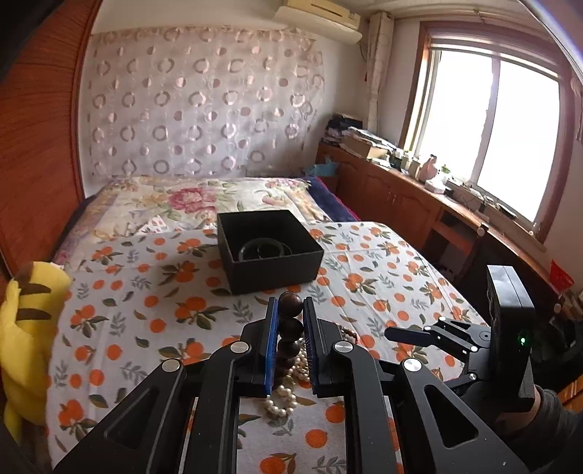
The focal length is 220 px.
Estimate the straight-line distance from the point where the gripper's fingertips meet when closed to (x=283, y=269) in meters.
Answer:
0.164

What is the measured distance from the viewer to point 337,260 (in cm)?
39.3

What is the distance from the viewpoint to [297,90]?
179.0 centimetres

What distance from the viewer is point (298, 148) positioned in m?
2.162

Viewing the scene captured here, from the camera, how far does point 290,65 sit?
1606 mm

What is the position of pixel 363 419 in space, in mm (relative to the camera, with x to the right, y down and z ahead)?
(19, 44, 44)

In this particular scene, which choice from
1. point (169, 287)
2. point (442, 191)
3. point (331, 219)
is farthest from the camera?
point (442, 191)

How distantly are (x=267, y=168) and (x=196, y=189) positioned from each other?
1.155 metres

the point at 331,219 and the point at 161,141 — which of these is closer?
the point at 331,219

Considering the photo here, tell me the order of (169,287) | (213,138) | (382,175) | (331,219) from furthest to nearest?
(213,138), (382,175), (331,219), (169,287)

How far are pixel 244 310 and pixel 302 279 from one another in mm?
97

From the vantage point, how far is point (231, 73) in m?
1.493

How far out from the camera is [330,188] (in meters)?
2.035

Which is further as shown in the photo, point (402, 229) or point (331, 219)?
point (402, 229)

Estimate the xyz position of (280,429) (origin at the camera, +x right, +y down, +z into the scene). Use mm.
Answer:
(-10, 167, 157)

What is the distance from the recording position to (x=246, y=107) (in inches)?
68.88

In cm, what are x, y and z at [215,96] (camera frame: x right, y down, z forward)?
(-67.4, -134.1, 157.5)

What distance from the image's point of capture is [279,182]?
57.89 inches

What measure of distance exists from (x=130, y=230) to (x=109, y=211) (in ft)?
0.686

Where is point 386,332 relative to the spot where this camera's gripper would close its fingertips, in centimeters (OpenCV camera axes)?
(10.6, 5.8, 9.0)

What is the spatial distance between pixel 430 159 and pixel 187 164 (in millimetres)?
2093

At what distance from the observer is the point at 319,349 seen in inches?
3.09

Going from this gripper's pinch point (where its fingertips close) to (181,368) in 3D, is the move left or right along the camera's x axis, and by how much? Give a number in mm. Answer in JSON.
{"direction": "left", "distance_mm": 39}

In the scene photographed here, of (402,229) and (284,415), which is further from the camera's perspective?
(402,229)

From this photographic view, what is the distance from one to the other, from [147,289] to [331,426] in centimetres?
28.1

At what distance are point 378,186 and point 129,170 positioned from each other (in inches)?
87.00

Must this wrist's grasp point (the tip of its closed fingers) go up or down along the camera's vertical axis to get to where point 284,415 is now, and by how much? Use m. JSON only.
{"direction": "down", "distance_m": 0.124}
